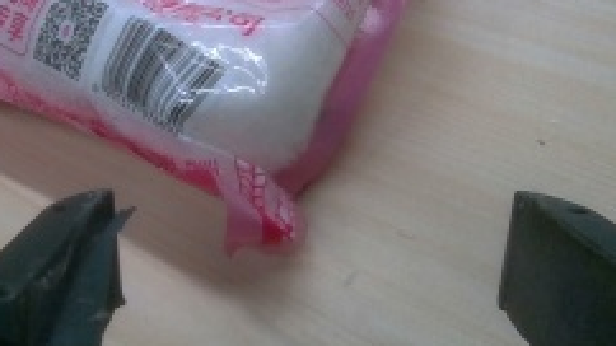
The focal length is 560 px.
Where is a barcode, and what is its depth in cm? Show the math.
Position in the image: (159, 77)
Edges: (138, 111), (180, 39)
Apparent size = √((180 - 138)² + (111 - 39)²) = 83 px
Physical size ≈ 2.1 cm
Distance from the camera = focal length × physical size / apparent size = 560 × 2.1 / 83 = 14.2 cm
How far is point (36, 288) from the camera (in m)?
0.07
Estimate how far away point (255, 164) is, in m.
0.14
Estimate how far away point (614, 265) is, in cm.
7.3
